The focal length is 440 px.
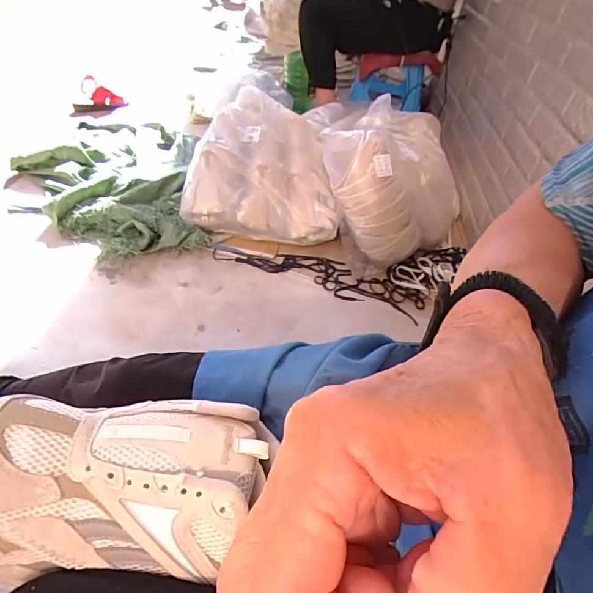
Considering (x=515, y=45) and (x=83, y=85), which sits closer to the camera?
(x=515, y=45)

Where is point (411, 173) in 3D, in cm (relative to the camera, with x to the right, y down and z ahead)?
(28.0, -29.9, 106.3)

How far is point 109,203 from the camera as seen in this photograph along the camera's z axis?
1.16 metres

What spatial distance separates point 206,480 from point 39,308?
0.82m

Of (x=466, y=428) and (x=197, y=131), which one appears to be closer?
(x=466, y=428)

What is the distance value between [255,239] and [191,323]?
353mm

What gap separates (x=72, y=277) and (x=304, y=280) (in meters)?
0.54

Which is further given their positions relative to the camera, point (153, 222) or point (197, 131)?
point (197, 131)

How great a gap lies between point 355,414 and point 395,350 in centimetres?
29.0

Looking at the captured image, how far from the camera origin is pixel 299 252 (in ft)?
3.84

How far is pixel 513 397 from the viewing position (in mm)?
117

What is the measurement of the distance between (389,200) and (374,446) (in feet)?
3.24

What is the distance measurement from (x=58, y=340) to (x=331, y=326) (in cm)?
54.9

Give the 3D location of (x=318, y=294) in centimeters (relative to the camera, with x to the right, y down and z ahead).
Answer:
(5.2, -0.4, 103.3)

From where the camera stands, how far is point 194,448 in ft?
0.94

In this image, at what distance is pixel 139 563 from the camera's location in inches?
10.70

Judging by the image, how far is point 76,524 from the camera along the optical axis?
0.873 ft

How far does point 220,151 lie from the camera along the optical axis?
116.3 centimetres

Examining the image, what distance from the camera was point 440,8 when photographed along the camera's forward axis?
1.64m

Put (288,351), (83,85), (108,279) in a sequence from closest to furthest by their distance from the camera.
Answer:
(288,351), (108,279), (83,85)

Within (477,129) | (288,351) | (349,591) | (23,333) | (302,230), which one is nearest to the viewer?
(349,591)

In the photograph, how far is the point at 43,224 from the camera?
114.3 cm

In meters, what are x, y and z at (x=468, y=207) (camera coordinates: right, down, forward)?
(0.521, -0.270, 1.318)
